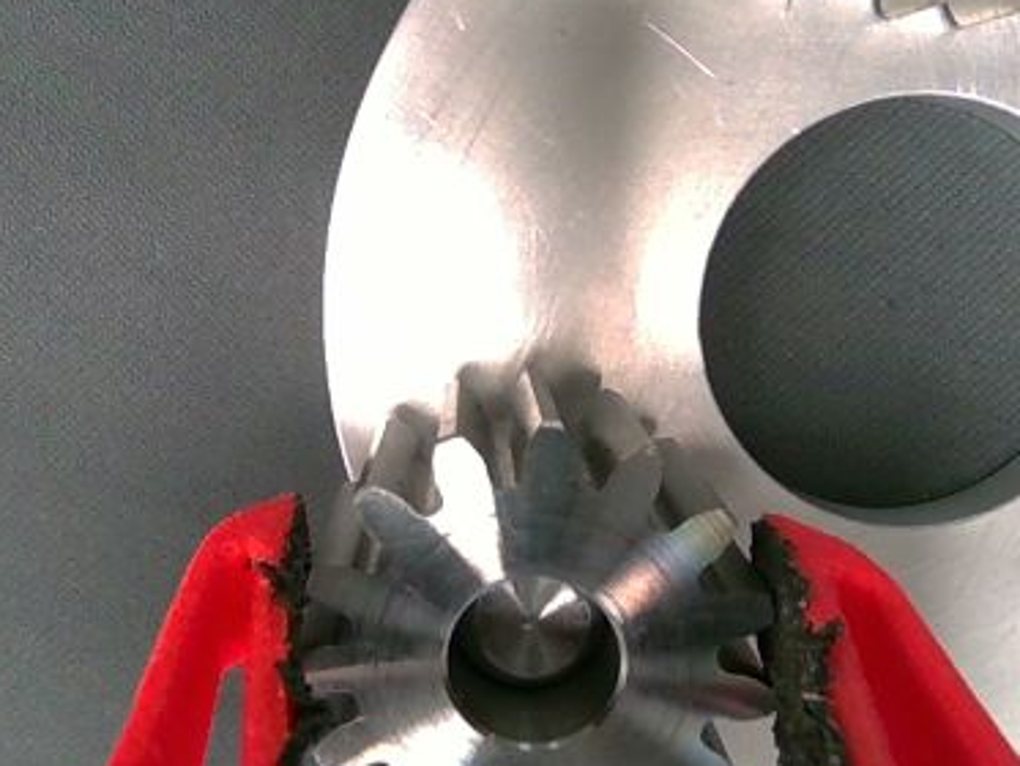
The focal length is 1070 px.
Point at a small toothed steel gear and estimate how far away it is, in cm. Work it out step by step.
Position in the image: (537, 644)
Endpoints: (345, 619), (736, 641)
Apparent size = sqrt((736 - 345)^2 + (641 - 619)^2) = 392 px
Real size ≈ 3.2 cm
Depth = focal length * real size / apparent size = 1070 * 3.2 / 392 = 8.7 cm
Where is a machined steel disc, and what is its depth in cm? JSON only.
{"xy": [616, 42], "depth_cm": 11.6}
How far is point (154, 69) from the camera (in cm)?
12.4
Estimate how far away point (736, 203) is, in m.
0.124
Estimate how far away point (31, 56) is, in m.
0.124
